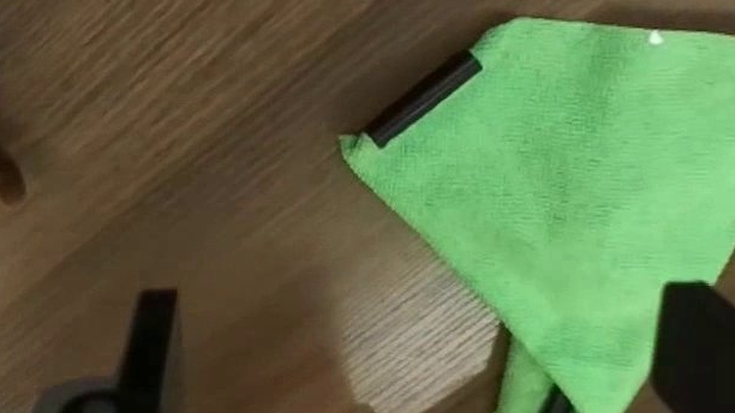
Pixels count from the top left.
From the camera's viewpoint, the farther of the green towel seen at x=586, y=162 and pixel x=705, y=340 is the green towel seen at x=586, y=162.
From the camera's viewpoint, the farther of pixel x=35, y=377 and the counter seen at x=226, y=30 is pixel x=35, y=377.
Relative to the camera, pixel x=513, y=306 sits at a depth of 15.6 inches.
